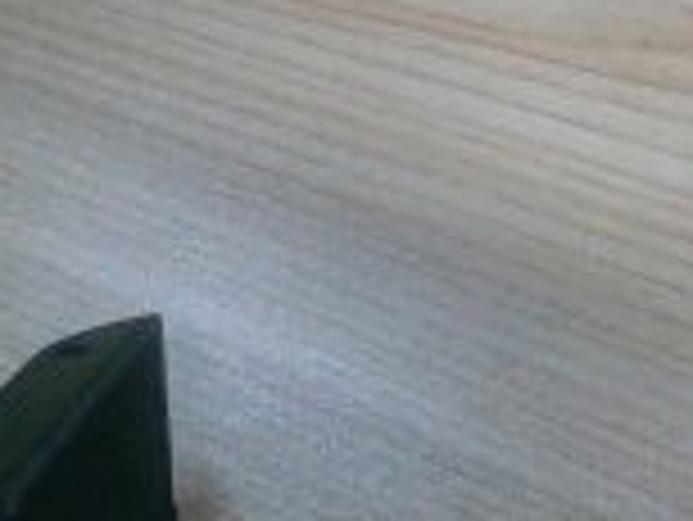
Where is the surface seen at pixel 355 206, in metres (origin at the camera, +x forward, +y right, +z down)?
(0.125, 0.001, -0.007)

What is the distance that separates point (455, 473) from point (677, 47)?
0.231 ft

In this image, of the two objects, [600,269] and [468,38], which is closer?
[600,269]

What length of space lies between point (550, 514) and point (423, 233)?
3.8cm

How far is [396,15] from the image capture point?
143 mm

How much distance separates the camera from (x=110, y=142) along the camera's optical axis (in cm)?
13.3

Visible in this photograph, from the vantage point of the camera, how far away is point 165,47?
0.142m

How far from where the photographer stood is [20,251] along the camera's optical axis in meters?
0.124

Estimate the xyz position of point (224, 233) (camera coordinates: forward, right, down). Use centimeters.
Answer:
(12.4, -1.5, -0.3)

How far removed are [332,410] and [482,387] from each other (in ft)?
0.056

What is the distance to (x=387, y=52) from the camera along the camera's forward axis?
0.139 meters

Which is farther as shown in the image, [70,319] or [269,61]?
[269,61]

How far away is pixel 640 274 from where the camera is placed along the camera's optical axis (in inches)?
4.62

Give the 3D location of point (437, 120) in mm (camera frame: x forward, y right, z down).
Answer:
(132, 12, -18)

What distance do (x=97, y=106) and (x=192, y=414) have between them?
4.8 cm

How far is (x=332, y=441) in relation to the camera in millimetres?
108

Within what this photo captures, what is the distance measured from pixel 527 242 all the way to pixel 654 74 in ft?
0.110

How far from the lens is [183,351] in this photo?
0.116 meters

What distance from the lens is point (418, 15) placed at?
143mm

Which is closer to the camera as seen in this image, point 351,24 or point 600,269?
point 600,269
